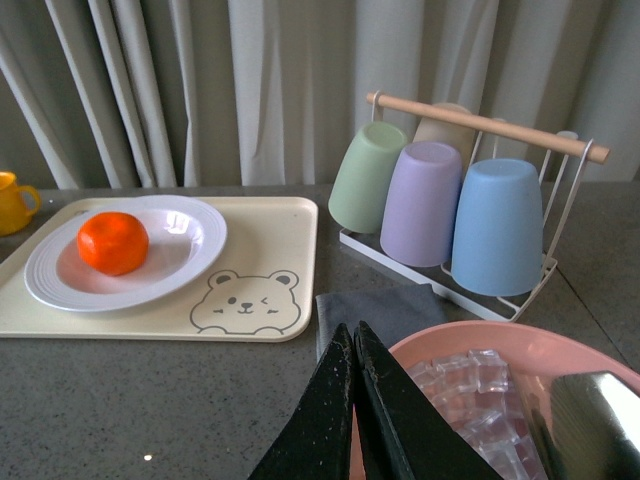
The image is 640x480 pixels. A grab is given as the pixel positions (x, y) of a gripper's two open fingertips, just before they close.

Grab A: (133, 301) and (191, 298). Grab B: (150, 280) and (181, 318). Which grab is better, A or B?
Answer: B

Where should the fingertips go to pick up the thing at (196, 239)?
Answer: [[165, 265], [223, 277]]

